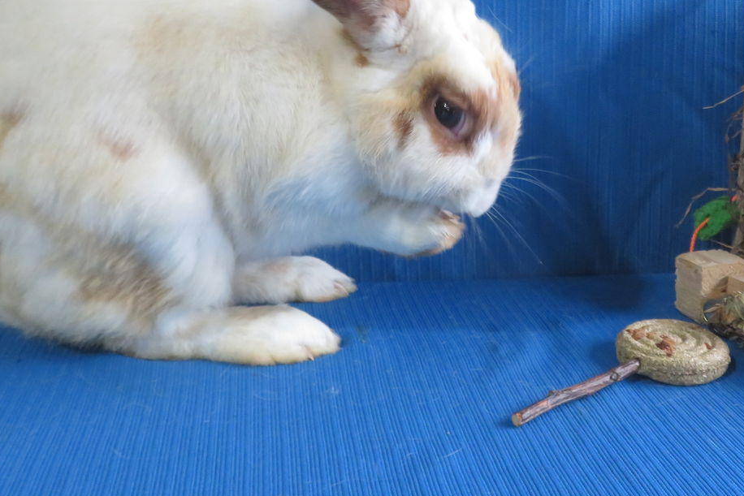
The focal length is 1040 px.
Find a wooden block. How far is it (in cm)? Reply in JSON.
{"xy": [705, 279], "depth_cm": 54.4}
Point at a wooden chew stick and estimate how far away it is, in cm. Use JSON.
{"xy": [576, 390], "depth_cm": 47.2}
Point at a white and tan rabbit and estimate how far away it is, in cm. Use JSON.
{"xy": [225, 122], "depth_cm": 46.6}
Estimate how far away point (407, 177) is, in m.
0.471
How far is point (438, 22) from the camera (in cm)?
47.0
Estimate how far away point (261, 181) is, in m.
0.477
